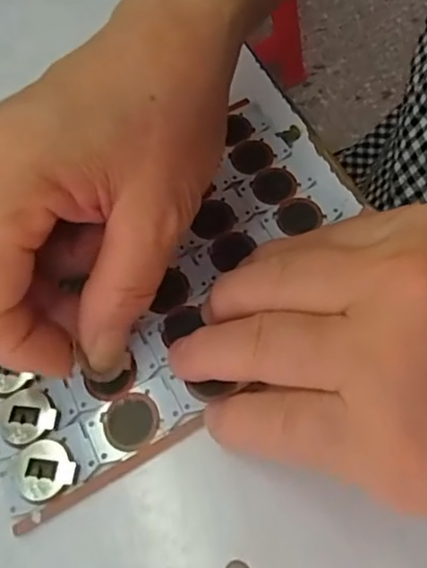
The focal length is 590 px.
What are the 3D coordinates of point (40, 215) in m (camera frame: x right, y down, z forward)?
(-0.048, -0.020, 0.161)

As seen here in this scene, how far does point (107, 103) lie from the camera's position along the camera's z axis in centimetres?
15.7

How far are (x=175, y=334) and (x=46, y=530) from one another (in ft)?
0.233

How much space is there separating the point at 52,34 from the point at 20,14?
0.107 ft

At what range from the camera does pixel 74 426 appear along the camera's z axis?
0.681 feet

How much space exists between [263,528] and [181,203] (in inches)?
3.90

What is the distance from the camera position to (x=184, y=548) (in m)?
0.192

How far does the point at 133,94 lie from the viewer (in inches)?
6.28

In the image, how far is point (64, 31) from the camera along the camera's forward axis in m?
0.306

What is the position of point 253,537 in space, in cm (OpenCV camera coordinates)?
(1.2, 7.1, 19.1)

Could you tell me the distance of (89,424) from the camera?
0.681 feet

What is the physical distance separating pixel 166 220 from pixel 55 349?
55mm

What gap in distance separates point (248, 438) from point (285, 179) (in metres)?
0.109

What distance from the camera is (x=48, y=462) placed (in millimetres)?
200

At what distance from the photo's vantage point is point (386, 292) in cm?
14.7

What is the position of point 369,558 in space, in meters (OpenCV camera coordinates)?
(0.044, 0.075, 0.185)

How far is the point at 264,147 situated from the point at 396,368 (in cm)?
13.5

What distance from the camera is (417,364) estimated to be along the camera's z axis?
0.141 m
